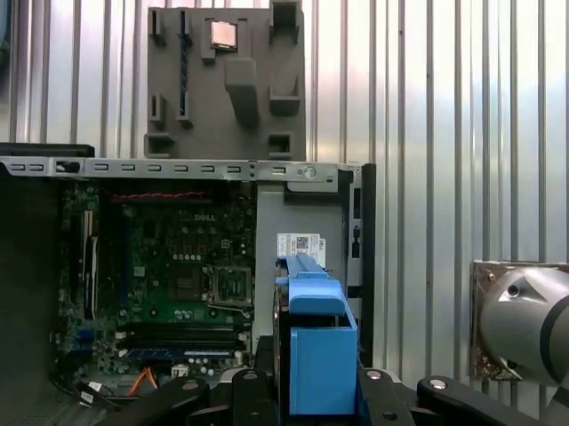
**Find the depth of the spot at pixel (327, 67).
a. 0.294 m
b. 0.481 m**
b. 0.481 m

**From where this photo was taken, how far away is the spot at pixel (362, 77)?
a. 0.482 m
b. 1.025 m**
a. 0.482 m

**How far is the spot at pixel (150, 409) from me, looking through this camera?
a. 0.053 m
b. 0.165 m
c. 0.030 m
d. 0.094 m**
d. 0.094 m

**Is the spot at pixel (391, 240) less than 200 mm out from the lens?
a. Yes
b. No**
b. No

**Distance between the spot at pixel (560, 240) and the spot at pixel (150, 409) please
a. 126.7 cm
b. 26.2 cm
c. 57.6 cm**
c. 57.6 cm

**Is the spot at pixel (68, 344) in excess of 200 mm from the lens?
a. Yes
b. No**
a. Yes

